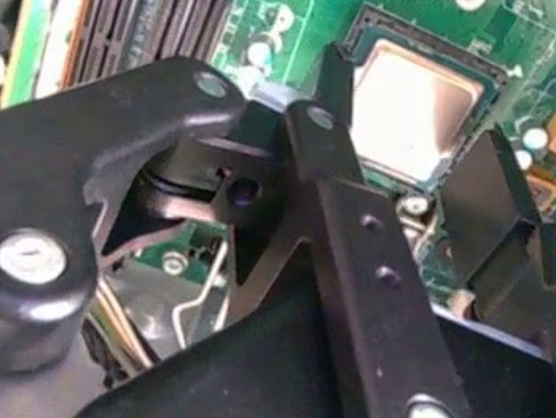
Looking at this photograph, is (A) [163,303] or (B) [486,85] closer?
(B) [486,85]

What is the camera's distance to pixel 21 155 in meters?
0.079

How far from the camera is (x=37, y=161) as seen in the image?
0.079 metres

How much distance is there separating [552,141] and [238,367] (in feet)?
0.398

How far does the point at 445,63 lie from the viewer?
15.4 centimetres

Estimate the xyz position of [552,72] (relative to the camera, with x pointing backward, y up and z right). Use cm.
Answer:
(-15.5, 3.5, 7.1)

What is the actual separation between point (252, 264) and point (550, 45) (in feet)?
0.320

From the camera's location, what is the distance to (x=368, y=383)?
66 millimetres

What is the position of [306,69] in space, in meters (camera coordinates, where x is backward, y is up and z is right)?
(-0.165, 0.037, 0.008)

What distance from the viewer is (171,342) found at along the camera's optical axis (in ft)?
0.774

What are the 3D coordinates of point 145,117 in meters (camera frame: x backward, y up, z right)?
(-0.094, 0.013, -0.019)

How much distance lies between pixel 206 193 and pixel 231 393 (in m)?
0.049

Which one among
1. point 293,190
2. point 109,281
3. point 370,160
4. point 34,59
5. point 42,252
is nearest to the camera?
point 42,252

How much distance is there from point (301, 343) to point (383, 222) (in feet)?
0.074

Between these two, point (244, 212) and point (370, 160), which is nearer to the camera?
point (244, 212)

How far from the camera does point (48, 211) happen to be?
0.074 meters

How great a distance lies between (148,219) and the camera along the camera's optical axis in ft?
0.360

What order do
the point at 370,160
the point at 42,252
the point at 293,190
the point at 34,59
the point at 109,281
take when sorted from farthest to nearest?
the point at 109,281 → the point at 370,160 → the point at 34,59 → the point at 293,190 → the point at 42,252

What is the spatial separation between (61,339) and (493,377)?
5.3 centimetres

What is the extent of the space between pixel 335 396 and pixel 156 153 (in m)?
0.046

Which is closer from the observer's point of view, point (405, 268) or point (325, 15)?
point (405, 268)

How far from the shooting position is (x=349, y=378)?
6.9cm

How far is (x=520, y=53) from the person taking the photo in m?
0.153
